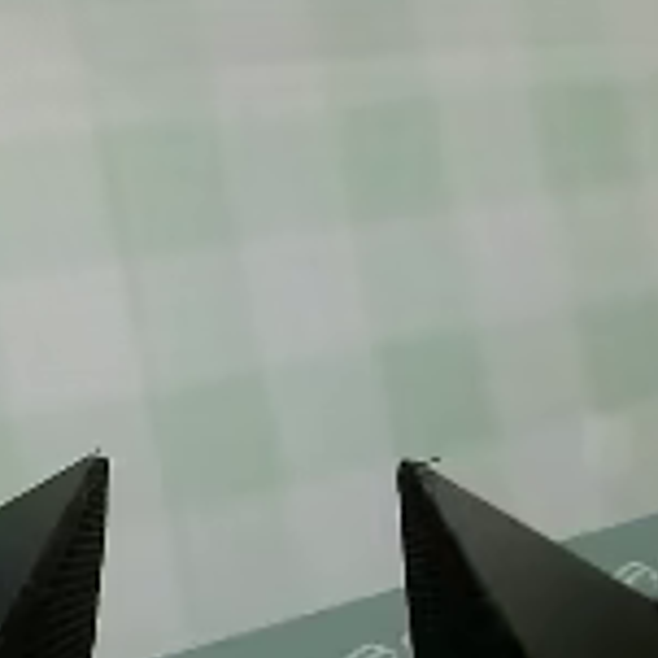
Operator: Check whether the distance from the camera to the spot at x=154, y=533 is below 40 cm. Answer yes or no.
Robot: Yes.
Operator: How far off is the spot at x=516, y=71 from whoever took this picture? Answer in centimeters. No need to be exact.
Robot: 38
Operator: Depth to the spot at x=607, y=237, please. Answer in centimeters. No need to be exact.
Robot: 39
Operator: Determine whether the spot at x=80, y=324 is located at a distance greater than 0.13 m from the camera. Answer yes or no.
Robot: Yes.
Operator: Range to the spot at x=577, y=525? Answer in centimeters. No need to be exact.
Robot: 37
